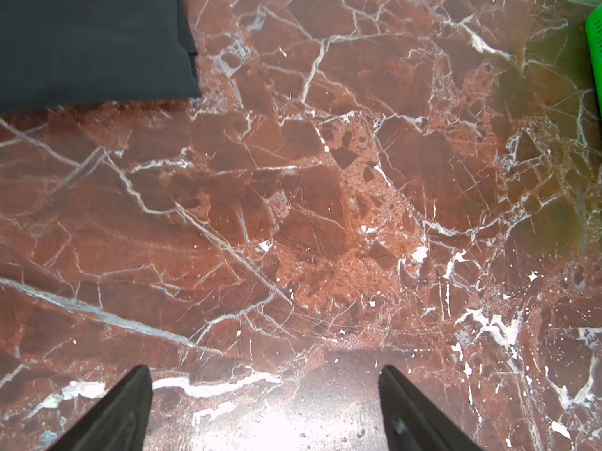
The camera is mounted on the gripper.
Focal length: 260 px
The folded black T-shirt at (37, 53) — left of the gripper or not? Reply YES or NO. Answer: YES
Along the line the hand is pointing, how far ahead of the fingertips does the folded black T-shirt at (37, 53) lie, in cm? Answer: Around 17.7 centimeters to go.
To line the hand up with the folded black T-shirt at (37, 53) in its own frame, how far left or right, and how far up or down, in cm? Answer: Move 17.4 centimeters left and 11.3 centimeters up.
